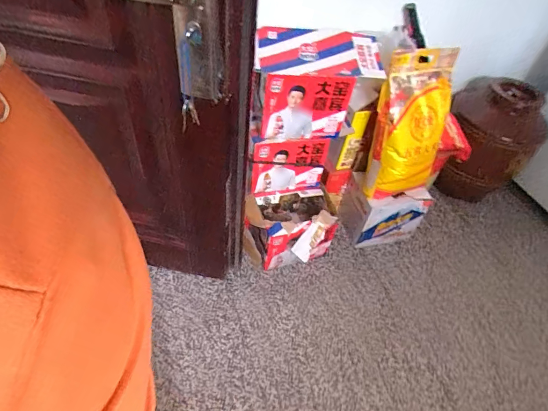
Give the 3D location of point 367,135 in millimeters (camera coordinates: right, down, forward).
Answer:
(343, -256, 1288)

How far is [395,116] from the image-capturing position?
1147mm

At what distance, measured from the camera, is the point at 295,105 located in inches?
43.07

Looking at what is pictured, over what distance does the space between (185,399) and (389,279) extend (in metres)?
0.880

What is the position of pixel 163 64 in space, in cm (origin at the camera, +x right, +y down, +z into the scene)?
(-23.3, -29.8, 74.3)

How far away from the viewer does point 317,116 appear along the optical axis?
113.8cm

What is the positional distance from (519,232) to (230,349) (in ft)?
4.587

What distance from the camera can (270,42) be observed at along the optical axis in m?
1.052

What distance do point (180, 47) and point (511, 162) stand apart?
143.8cm

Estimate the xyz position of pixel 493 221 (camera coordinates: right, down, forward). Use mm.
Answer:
(1037, 76, 1657)

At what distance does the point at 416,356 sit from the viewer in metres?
1.242

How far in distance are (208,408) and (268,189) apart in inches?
29.78

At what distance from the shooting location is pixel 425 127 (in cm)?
114.8

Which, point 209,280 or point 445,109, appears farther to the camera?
point 209,280

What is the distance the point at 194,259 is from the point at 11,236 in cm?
126.4

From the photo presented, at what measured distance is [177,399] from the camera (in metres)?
1.085

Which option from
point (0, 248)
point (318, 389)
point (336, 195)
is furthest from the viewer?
point (336, 195)

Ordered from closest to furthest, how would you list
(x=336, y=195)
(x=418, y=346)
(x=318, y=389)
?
(x=318, y=389)
(x=418, y=346)
(x=336, y=195)

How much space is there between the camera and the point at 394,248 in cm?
152.3

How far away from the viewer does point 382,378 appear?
3.872 ft

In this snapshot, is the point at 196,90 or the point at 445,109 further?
the point at 445,109

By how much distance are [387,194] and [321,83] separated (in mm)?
496

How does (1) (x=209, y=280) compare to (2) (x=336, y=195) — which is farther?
(2) (x=336, y=195)
